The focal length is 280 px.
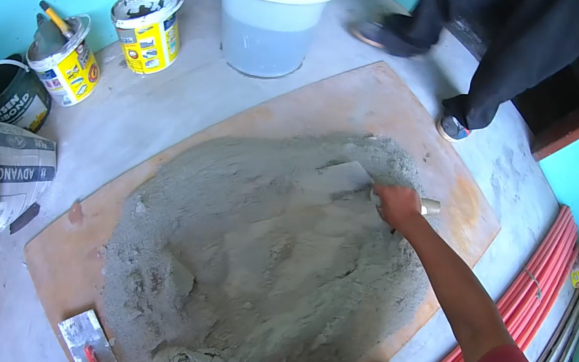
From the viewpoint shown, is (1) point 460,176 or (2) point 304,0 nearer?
(2) point 304,0

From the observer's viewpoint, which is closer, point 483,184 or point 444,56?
point 483,184

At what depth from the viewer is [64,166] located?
1.776ft

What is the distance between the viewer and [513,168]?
87.1 cm

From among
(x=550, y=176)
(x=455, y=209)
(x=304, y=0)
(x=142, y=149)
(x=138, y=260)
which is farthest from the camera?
(x=550, y=176)

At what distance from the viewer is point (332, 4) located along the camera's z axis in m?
0.921

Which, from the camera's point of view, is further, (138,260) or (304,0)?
(304,0)

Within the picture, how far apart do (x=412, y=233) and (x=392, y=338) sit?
28.6 centimetres

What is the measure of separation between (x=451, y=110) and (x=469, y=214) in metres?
0.338

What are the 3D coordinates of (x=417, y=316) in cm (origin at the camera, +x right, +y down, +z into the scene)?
(31.2, 31.8, 57.7)

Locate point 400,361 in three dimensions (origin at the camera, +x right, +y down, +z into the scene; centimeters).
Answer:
(26.5, 41.8, 53.1)

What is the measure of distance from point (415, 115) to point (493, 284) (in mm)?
581

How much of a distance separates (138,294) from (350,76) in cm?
79.6

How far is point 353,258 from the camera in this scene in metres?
0.579

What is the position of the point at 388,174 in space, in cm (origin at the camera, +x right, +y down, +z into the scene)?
(22.6, -1.8, 62.1)

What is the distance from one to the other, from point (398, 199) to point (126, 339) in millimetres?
587

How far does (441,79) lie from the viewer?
0.918m

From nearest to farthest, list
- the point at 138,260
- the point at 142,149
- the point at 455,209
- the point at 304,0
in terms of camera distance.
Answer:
the point at 138,260 < the point at 304,0 < the point at 142,149 < the point at 455,209

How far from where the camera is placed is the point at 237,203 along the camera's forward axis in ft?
1.860

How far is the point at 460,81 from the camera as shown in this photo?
3.023 feet

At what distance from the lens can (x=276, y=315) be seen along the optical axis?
0.499 m

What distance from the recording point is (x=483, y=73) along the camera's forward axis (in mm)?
605

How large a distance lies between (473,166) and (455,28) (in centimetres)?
95.6
